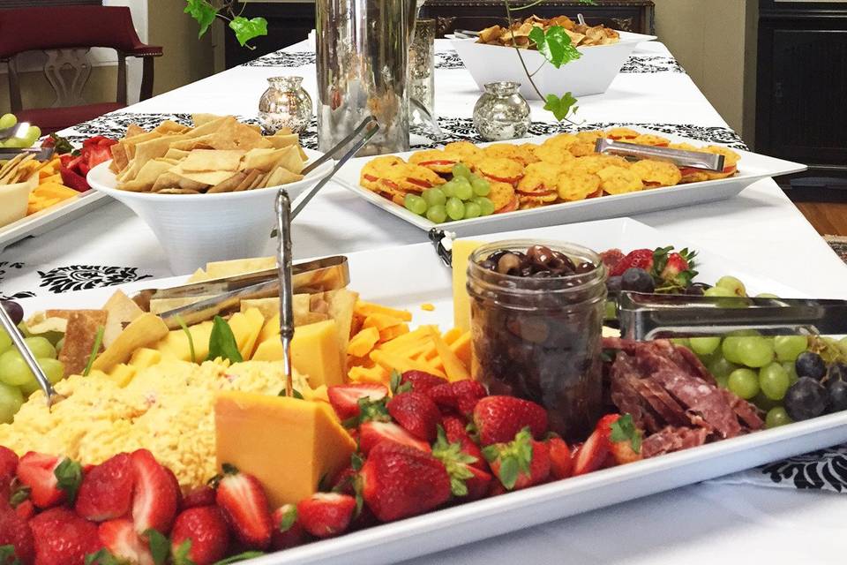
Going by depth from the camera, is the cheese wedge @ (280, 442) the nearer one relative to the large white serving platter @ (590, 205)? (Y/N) Y
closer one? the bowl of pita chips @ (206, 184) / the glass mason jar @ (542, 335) the glass mason jar
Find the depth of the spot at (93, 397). 94.7 cm
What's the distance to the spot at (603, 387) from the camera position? 100.1 cm
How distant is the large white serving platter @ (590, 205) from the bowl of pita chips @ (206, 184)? 38.0 cm
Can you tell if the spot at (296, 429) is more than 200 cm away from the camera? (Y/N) N
